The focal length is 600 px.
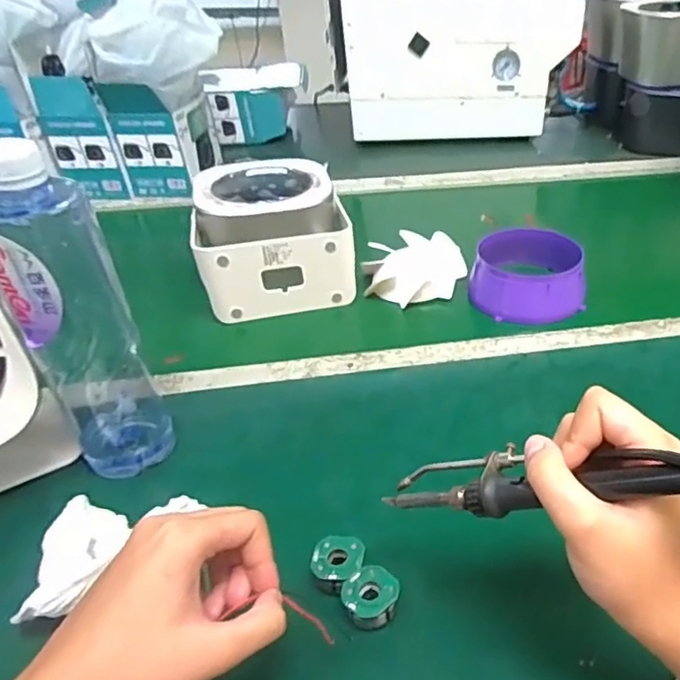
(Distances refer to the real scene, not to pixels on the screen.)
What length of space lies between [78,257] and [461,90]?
2.577 ft

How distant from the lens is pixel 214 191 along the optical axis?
695 mm

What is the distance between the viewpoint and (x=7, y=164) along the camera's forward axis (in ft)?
1.188

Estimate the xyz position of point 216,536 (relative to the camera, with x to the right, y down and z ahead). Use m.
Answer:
(-0.052, 0.091, 0.284)

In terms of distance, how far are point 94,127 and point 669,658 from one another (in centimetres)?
91.5

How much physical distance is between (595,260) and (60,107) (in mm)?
900

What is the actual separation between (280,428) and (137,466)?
0.105 m

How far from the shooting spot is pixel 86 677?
240mm

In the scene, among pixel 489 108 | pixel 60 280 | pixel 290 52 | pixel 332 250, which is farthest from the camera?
pixel 290 52

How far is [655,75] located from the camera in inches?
35.27

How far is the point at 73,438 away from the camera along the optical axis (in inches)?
19.47

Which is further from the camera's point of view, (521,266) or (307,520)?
(521,266)

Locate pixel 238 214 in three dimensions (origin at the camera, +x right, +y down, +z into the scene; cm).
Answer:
(-9.3, -12.3, 65.7)

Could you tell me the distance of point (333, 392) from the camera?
0.516 m

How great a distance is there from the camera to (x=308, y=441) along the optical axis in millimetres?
464

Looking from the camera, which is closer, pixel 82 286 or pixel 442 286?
pixel 82 286

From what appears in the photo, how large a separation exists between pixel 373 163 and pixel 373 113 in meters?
0.077

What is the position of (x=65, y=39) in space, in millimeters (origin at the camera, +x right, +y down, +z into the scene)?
(-341, -388, 917)

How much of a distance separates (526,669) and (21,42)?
0.912 meters

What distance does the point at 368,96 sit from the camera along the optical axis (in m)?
1.006

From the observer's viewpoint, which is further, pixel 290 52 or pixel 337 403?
pixel 290 52

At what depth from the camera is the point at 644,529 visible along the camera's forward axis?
0.224 metres

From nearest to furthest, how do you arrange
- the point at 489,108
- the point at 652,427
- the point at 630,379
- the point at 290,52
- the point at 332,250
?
the point at 652,427 → the point at 630,379 → the point at 332,250 → the point at 489,108 → the point at 290,52
